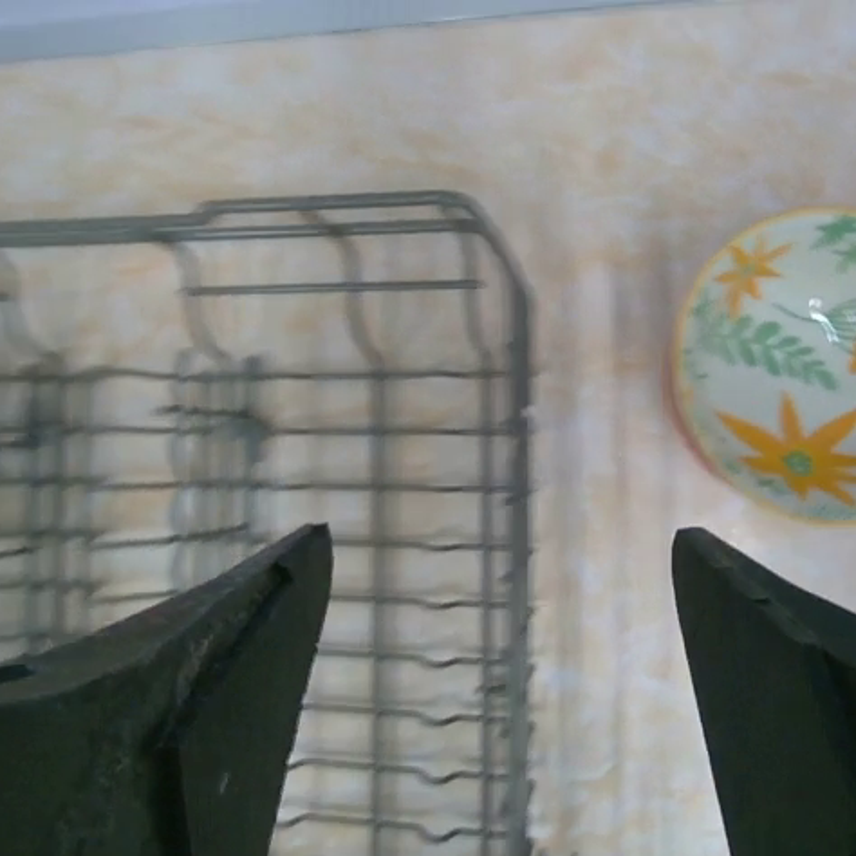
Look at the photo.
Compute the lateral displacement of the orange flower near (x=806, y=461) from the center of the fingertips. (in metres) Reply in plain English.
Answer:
Centering the tool tip on the orange flower near (x=806, y=461) calls for a sideways translation of 0.123 m right.
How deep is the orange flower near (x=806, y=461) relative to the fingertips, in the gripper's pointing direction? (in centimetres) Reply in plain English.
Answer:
Depth-wise, along the approach, the orange flower near (x=806, y=461) lies in front of the fingers by 10.1 cm.
